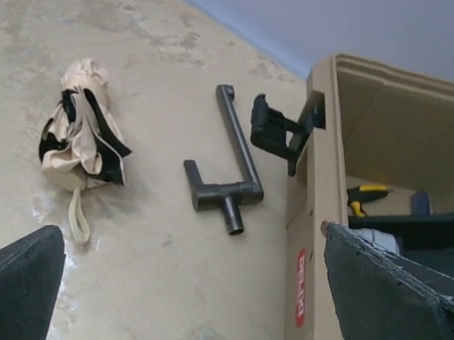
Q: What's the sideways correction so the jaws line up with the pale strap at (x=80, y=230)?
A: 12.7 cm left, more or less.
Q: 40 cm forward along the gripper axis — would that still leave it short of the pale strap at (x=80, y=230)?
A: no
